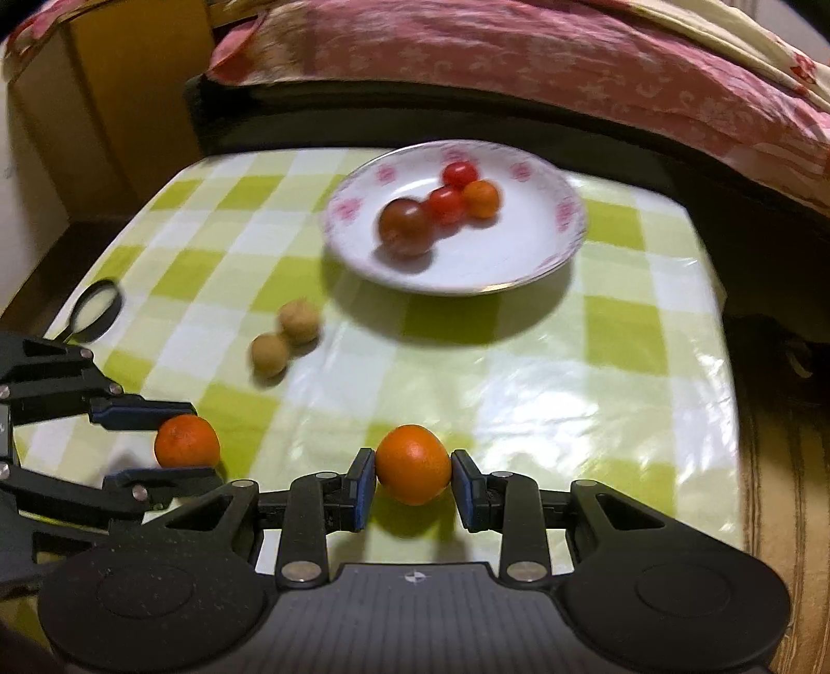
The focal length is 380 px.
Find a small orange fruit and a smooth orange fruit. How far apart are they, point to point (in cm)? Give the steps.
Small orange fruit: pixel (482, 197), depth ≈ 25.6 cm
Smooth orange fruit: pixel (413, 469), depth ≈ 13.1 cm
Offset in the image plane ≈ 16.5 cm
Depth offset = 25.6 - 13.1 = 12.5 cm
Straight-line distance = √(offset in the image plane² + depth offset²) = √(16.5² + 12.5²) = 20.7 cm
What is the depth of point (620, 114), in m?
0.25
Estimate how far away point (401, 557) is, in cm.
16.2
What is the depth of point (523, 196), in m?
0.28
